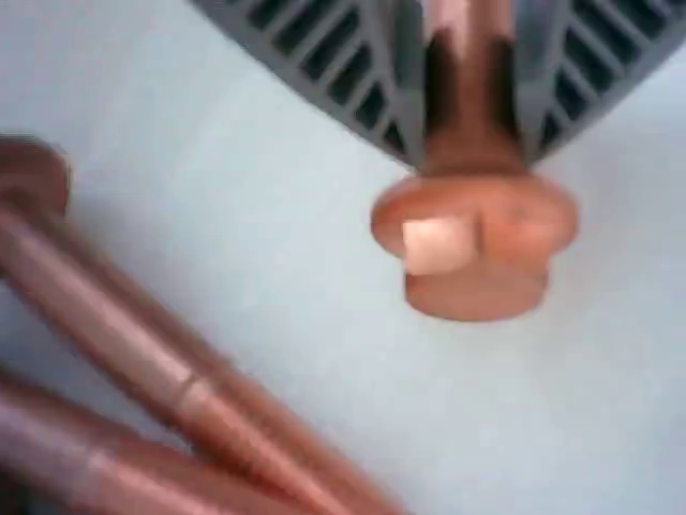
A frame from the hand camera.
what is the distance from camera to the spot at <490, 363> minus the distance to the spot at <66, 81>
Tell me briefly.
3.5 centimeters behind.
